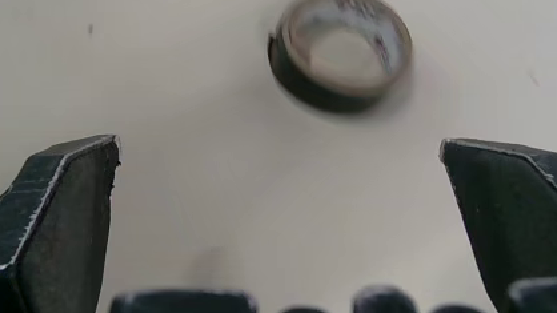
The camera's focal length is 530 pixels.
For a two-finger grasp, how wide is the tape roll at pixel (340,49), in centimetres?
Probably around 5.1 centimetres.

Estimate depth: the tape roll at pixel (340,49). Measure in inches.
Close to 8.1 inches.

